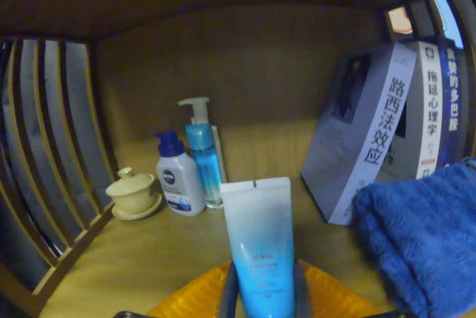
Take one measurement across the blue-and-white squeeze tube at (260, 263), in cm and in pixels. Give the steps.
Real span ≈ 3.4 cm
Endpoints: (234, 266), (294, 260)
Apparent span = √((294 - 234)² + (266 - 260)²) = 60 px
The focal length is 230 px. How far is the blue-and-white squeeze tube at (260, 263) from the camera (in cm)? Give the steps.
Distance from the camera = focal length × real span / apparent span = 230 × 3.4 / 60 = 13.0 cm
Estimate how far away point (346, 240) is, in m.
0.254
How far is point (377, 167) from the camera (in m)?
0.242
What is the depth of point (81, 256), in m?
0.236
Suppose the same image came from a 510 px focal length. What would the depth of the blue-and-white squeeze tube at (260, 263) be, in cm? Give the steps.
Distance from the camera = focal length × real span / apparent span = 510 × 3.4 / 60 = 28.9 cm
